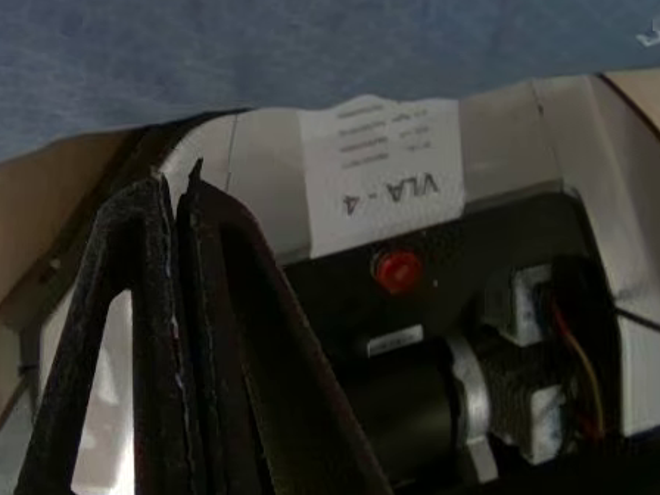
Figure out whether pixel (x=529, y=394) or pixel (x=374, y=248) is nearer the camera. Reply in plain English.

Of pixel (x=374, y=248) and pixel (x=529, y=394), nearest the camera position is pixel (x=374, y=248).

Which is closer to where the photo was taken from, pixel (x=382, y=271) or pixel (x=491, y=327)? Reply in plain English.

Checking pixel (x=382, y=271) against pixel (x=491, y=327), the one with less depth is pixel (x=382, y=271).

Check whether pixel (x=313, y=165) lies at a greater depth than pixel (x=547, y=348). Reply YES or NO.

NO

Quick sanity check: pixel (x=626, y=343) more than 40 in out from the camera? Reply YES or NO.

NO

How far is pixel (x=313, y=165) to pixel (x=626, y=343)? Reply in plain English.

The direct distance between pixel (x=313, y=165) and pixel (x=626, y=343) works out to 10.8 in.

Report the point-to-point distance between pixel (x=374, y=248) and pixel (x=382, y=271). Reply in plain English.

Measured point to point, pixel (x=374, y=248) and pixel (x=382, y=271) are 0.6 in apart.

